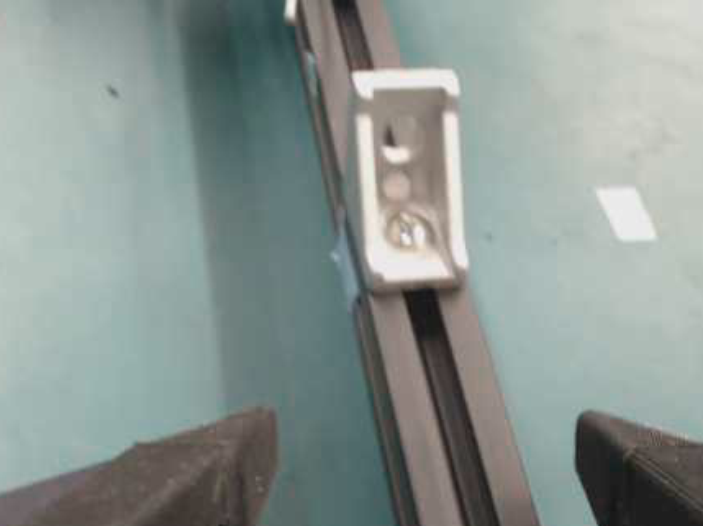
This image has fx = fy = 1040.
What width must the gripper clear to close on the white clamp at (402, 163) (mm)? 21 millimeters
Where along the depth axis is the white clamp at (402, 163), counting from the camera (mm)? 197 millimeters
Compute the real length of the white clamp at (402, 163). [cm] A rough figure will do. 4 centimeters
